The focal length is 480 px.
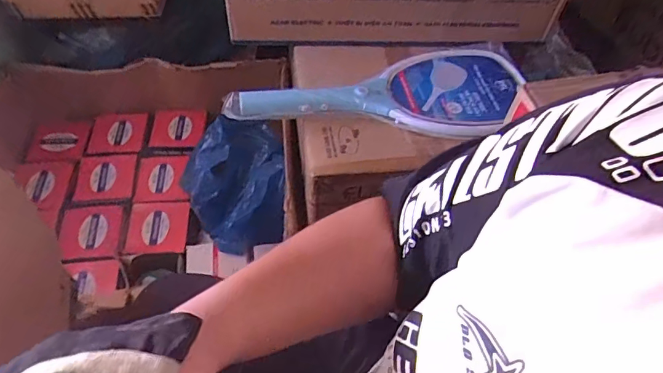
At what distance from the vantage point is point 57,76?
3.295 feet

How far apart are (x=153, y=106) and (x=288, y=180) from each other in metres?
0.480

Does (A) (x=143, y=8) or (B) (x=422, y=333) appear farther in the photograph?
(A) (x=143, y=8)

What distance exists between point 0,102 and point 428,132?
87.1 centimetres

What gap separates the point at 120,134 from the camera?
1.107 meters

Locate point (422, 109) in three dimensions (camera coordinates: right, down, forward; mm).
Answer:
(152, -128, 800)

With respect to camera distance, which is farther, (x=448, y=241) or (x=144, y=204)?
(x=144, y=204)

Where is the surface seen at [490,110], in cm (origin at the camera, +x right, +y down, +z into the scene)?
(26.7, -12.8, 80.8)

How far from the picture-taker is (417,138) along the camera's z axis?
0.771 m

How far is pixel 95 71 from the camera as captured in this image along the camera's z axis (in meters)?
1.009

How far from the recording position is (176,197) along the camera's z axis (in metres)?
1.026

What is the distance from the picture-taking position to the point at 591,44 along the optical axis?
999 mm

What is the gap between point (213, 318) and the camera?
12.10 inches

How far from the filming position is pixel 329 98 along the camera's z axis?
2.579ft

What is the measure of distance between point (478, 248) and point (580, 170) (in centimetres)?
8.0

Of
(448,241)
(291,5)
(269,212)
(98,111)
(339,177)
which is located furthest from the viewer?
(98,111)

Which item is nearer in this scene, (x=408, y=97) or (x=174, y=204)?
(x=408, y=97)

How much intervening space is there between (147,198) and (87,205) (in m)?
0.116

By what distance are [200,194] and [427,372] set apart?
71.8 cm

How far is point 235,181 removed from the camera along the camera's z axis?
0.960 meters

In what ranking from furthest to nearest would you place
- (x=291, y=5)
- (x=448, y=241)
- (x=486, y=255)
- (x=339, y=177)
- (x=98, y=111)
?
(x=98, y=111)
(x=291, y=5)
(x=339, y=177)
(x=448, y=241)
(x=486, y=255)

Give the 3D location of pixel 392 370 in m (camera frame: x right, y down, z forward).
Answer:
(0.042, 0.126, 0.330)

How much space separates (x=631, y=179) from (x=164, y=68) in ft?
3.102
